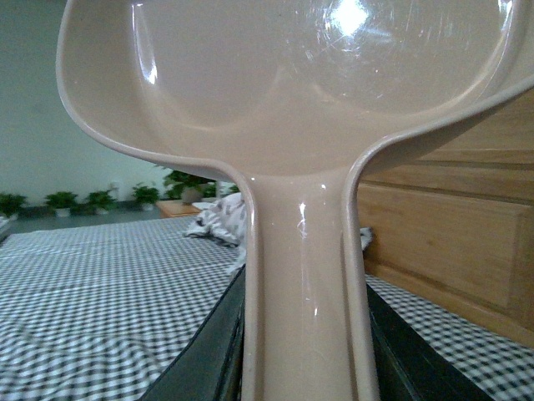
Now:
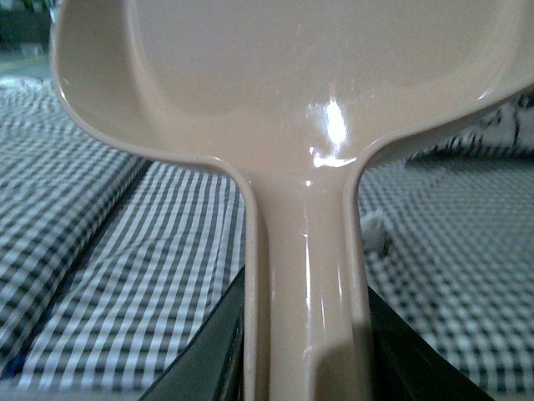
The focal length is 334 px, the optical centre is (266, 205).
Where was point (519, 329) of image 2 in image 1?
out of view
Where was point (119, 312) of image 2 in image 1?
out of view
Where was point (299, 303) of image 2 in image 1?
moved
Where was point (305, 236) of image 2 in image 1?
moved
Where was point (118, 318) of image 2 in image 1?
out of view
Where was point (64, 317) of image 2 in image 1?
out of view
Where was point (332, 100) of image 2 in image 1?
hidden
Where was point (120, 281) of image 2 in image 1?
out of view
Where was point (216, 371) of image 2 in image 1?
on the gripper
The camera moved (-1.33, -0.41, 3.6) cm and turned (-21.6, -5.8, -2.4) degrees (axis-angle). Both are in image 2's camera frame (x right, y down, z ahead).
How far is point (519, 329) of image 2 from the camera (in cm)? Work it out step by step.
Same point in image 1: out of view, so can't triangulate
Estimated depth ≈ 40.1 cm
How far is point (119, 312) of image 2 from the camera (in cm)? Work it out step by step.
Same point in image 1: out of view, so can't triangulate
Estimated depth ≈ 41.5 cm
